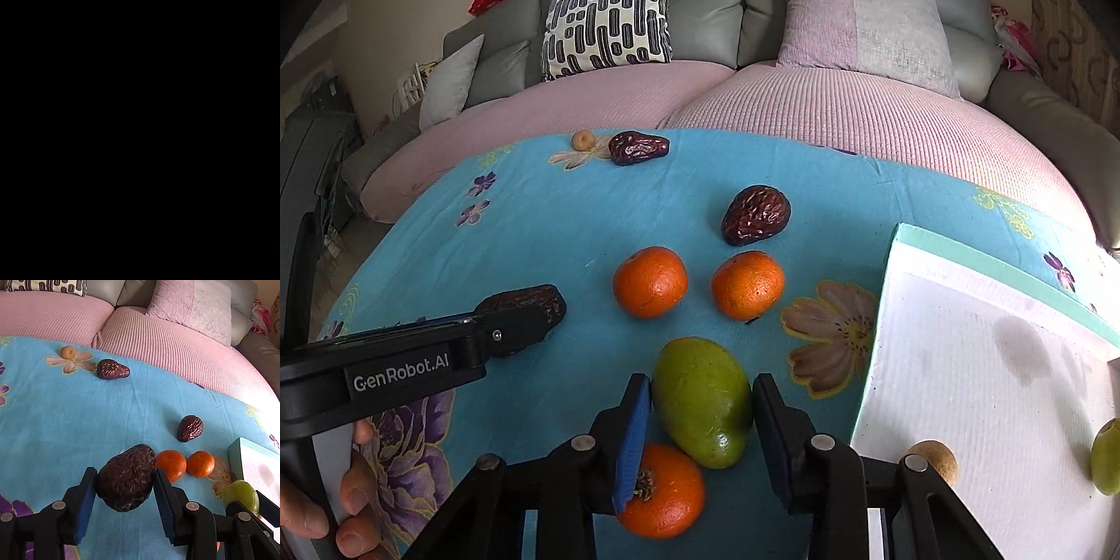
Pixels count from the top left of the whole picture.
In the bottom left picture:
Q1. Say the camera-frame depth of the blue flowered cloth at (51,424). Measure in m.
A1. 0.198 m

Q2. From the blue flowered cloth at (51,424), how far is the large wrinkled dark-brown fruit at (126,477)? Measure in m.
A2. 0.133 m

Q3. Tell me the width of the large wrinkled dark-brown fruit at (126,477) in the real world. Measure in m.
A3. 0.035 m

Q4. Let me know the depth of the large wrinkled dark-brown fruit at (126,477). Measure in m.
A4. 0.103 m

